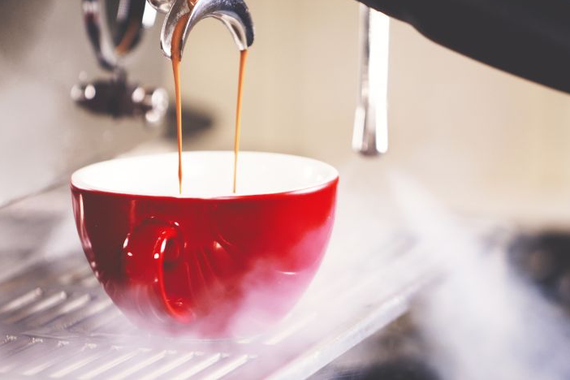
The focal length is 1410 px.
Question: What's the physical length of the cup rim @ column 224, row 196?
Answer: around 9.1 centimeters

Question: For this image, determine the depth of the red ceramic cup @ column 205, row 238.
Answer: around 46.1 centimeters

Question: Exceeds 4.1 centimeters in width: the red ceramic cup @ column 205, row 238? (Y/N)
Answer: Y

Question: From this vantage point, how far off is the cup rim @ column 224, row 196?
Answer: around 46.1 centimeters

